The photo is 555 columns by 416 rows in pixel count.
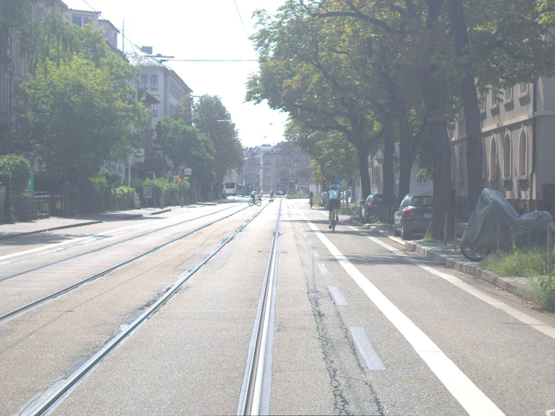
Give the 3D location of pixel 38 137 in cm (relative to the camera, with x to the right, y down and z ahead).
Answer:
(-1476, -434, 7363)

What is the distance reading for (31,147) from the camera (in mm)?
64514

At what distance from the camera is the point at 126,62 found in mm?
71131

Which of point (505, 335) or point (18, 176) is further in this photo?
point (18, 176)

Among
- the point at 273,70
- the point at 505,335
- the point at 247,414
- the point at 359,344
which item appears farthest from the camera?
the point at 273,70

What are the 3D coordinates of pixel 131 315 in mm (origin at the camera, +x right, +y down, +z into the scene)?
(-1784, 1303, 14559)

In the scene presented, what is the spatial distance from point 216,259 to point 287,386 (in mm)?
17074

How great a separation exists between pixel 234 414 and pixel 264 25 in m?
43.6

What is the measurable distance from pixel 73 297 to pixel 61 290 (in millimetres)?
1333

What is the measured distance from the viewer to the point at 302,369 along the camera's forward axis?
407 inches

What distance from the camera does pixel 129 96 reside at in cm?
6860

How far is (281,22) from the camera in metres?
50.5

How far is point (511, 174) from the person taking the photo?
4806cm

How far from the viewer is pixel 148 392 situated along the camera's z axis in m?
8.92

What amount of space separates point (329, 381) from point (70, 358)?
2.57 metres

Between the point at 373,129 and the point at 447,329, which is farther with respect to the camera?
the point at 373,129

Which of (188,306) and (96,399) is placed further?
(188,306)

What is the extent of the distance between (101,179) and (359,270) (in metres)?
45.8

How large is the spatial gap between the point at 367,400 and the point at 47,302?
26.9 ft

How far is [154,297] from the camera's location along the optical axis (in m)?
16.7

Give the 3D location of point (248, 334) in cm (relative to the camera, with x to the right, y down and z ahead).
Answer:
(-31, 135, 1276)

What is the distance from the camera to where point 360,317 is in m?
14.6

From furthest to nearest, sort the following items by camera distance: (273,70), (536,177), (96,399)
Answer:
(273,70) → (536,177) → (96,399)
